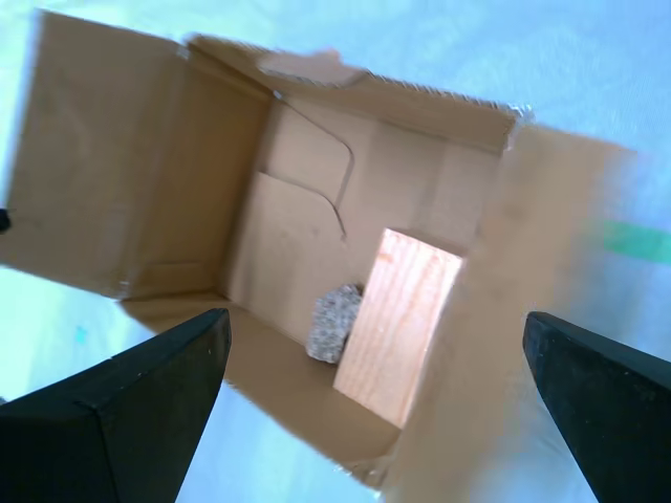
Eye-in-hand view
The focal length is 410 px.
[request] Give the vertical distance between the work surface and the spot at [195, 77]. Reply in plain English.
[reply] Its height is 0.093 m.
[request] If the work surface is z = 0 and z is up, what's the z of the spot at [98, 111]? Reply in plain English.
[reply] Its height is 0.146 m.
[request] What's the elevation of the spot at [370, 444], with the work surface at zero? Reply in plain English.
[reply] Its height is 0.075 m.
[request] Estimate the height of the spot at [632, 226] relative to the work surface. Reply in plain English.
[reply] It's 0.000 m up.
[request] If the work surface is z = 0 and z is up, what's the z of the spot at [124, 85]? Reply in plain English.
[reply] It's 0.136 m up.
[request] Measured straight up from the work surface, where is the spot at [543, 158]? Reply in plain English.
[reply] It's 0.138 m up.
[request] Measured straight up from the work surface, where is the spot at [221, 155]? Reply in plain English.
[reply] It's 0.046 m up.
